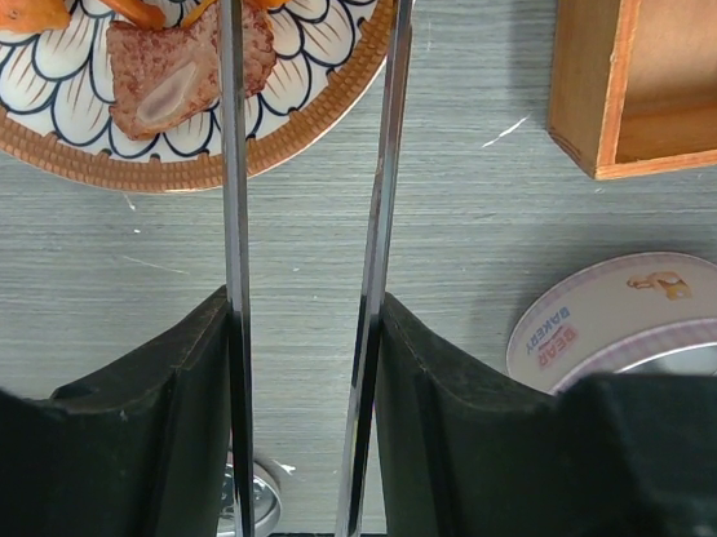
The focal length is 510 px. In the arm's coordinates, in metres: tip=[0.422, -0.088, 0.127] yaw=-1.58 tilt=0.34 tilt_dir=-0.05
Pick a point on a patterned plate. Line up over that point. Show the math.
Patterned plate: at (32, 93)
Where the gripper would land: (302, 155)
Error right in the picture ≈ -0.110 m
Error up in the picture ≈ 0.035 m
Picture right, in the arm's axes = (cos(yaw), sin(yaw)) = (cos(-1.58), sin(-1.58)) = (-0.009, -1.000)
Picture up, in the arm's axes = (-sin(yaw), cos(yaw)) = (1.000, -0.009)
Move = error right × picture right + error up × picture up = -0.110 × (-0.009, -1.000) + 0.035 × (1.000, -0.009) = (0.036, 0.110) m
Target = tip + move = (0.422, -0.088) + (0.036, 0.110) = (0.458, 0.022) m
Length of the move = √(0.036² + 0.110²) = 0.116 m
Lined up to begin with (within 0.02 m)? 0.116 ≥ 0.02, so no
